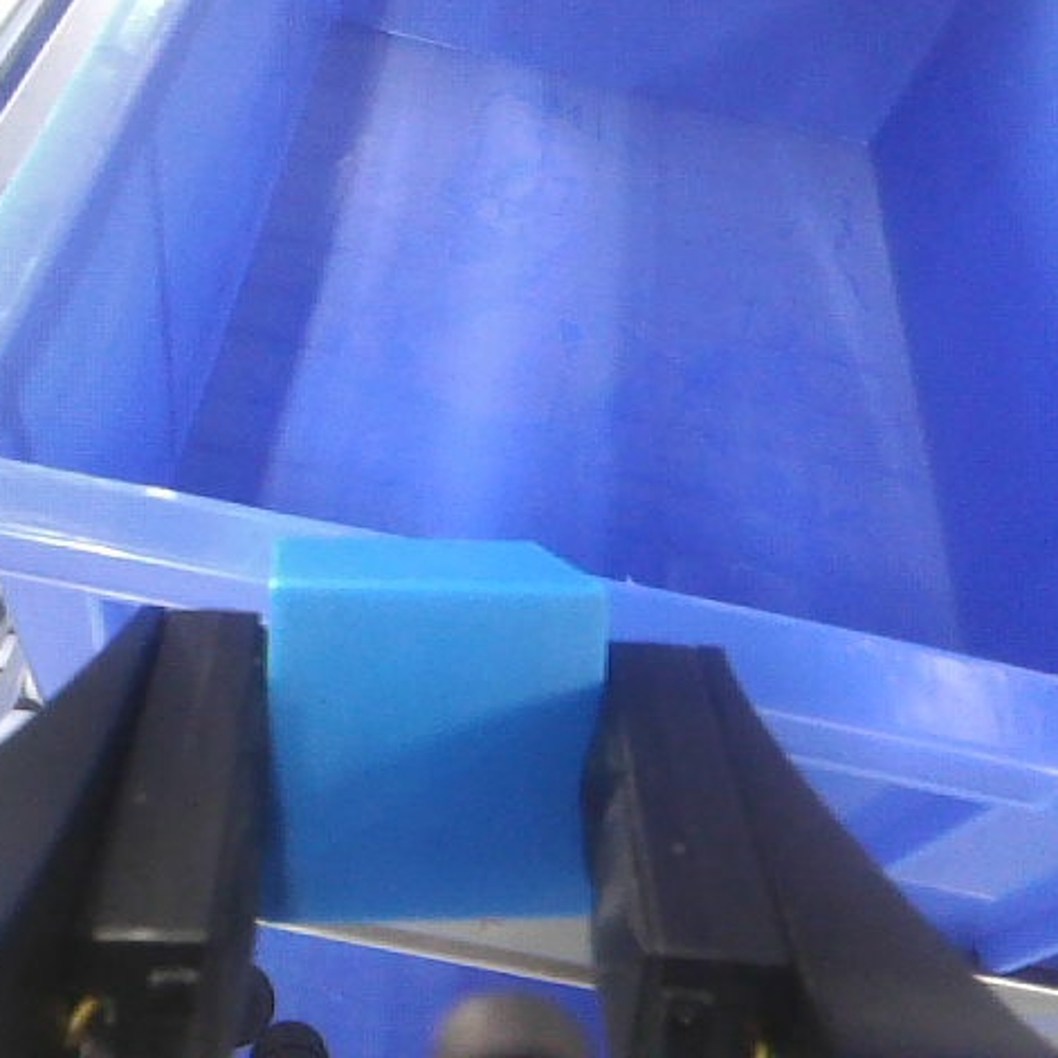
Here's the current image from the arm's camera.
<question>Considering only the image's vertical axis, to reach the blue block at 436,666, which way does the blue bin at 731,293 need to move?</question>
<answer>Down</answer>
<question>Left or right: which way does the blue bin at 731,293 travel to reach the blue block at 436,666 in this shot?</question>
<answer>Left</answer>
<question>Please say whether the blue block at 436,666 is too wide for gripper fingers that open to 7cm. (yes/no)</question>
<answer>No</answer>
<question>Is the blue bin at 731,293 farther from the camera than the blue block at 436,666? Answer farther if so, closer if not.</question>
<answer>Farther</answer>
